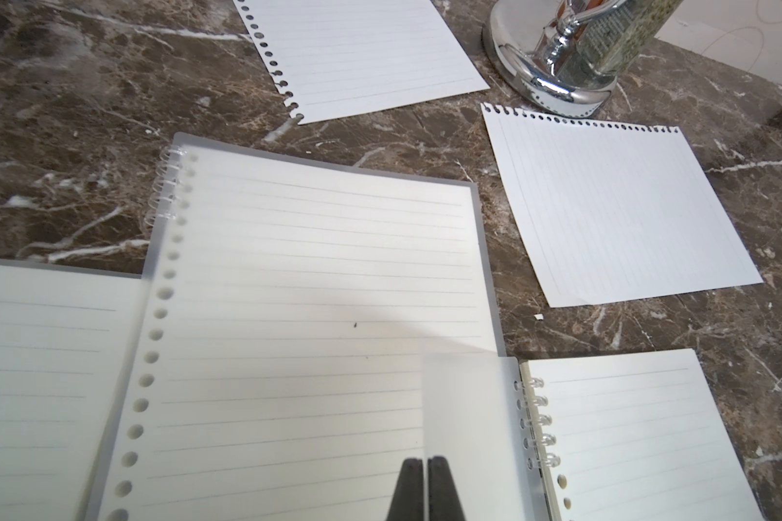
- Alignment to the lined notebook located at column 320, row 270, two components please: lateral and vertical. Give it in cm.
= 5.7 to the left, 1.4 up
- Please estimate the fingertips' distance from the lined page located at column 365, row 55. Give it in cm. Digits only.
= 29.0
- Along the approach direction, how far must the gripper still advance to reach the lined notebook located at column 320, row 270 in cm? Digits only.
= 10.6
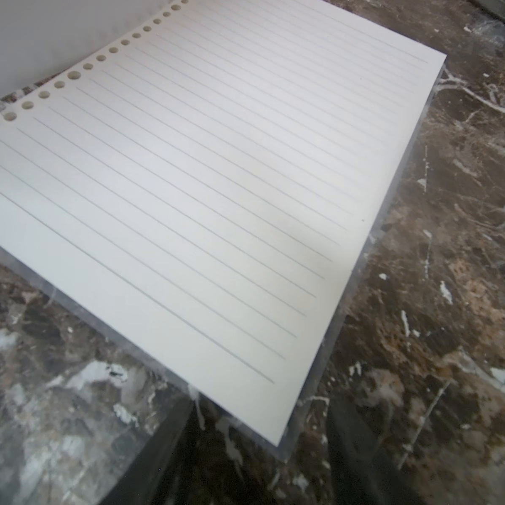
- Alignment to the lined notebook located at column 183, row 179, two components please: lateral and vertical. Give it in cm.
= 3.8 to the left, 5.6 up
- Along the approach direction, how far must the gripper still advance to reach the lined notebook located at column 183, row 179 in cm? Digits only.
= 7.1
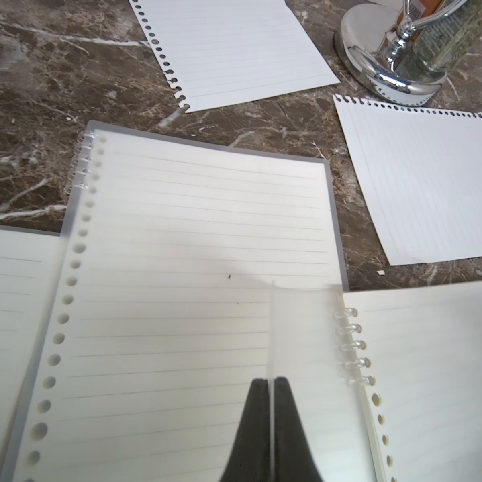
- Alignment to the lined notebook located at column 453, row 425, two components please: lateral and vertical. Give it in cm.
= 12.4 to the right, 9.7 down
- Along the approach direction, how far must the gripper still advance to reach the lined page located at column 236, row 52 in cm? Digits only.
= 26.2
